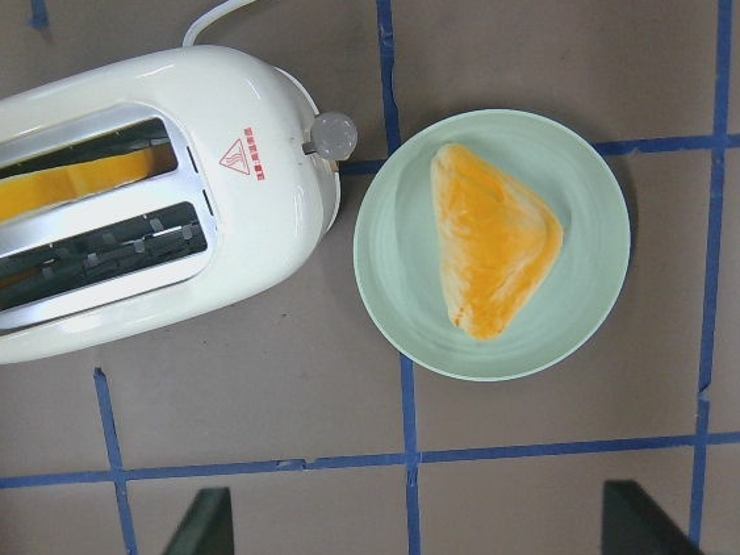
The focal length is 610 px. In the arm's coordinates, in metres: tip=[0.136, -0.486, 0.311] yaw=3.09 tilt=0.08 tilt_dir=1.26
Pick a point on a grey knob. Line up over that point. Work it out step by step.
Grey knob: at (333, 130)
Going straight down, the gripper lands at: (392, 286)
Gap right in the image ≈ -0.033 m
Gap up in the image ≈ 0.106 m
Image right, in the arm's axes = (cos(yaw), sin(yaw)) = (cos(3.09), sin(3.09)) = (-0.999, 0.052)
Image up, in the arm's axes = (-sin(yaw), cos(yaw)) = (-0.052, -0.999)
Move = gap right × image right + gap up × image up = -0.033 × (-0.999, 0.052) + 0.106 × (-0.052, -0.999) = (0.027, -0.108) m
New position = tip + move = (0.136, -0.486) + (0.027, -0.108) = (0.163, -0.594) m
Length of the move = √(0.027² + (-0.108)²) = 0.111 m
Lined up before moving (within 0.02 m)? 0.111 ≥ 0.02, so no
